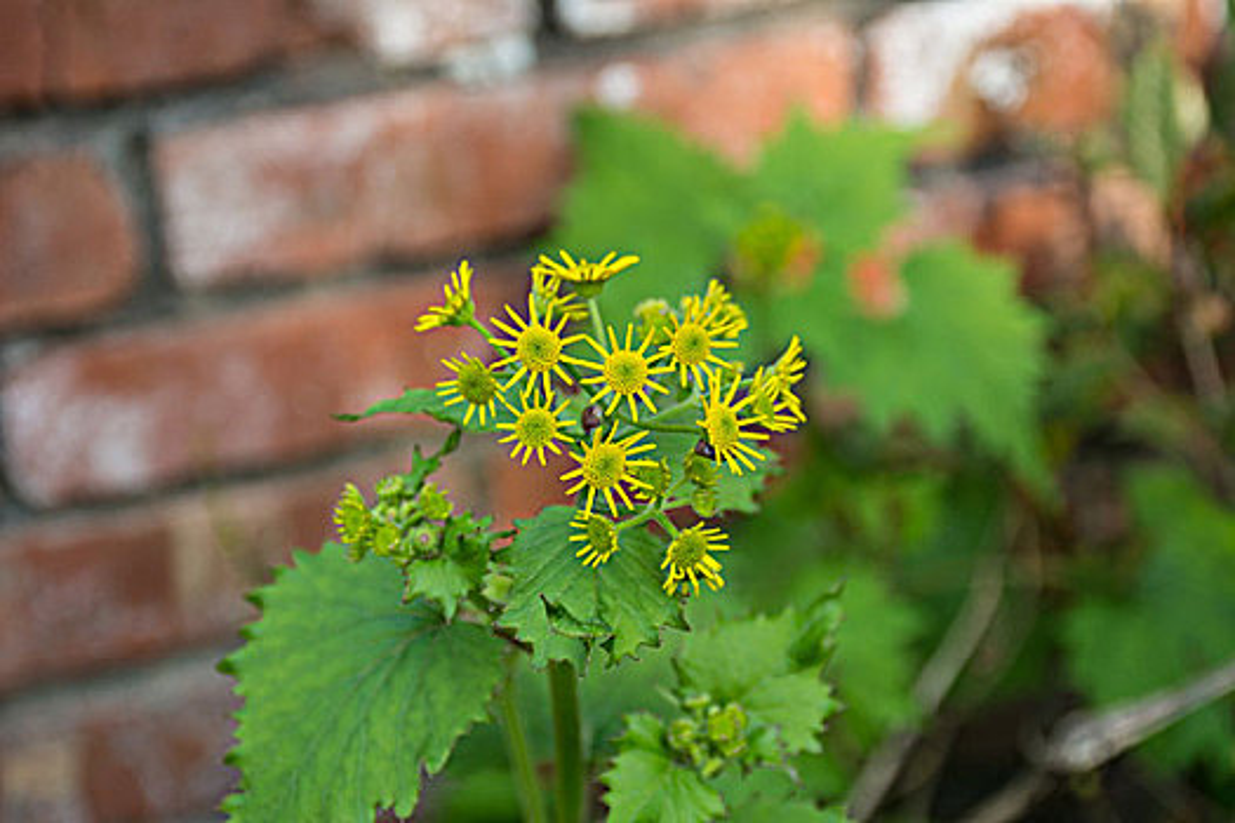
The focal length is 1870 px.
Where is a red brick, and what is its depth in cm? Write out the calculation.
Location: (455, 154)
Endpoints: (168, 224), (845, 59)
Apparent span = sqrt((845 - 168)^2 + (224 - 59)^2) = 697 px
True span ≈ 22.3 cm
Distance from the camera = focal length * true span / apparent span = 1870 * 22.3 / 697 = 59.8 cm
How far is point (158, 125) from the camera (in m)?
0.567
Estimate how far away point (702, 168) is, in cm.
60.7
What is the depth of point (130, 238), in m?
0.574
